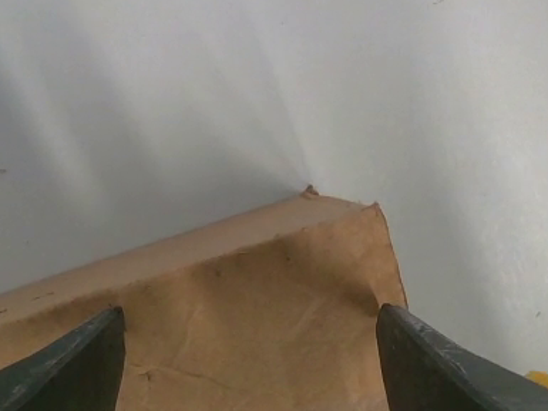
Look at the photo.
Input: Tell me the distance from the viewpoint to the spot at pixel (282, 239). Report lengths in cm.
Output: approximately 15.7 centimetres
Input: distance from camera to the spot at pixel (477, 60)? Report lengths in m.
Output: approximately 0.261 metres
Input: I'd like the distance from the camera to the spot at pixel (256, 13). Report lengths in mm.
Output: approximately 250 millimetres
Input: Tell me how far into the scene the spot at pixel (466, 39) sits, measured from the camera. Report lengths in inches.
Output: approximately 10.2 inches
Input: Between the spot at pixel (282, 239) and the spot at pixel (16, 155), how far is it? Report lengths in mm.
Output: approximately 150 millimetres
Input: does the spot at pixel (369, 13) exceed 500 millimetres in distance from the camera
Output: no
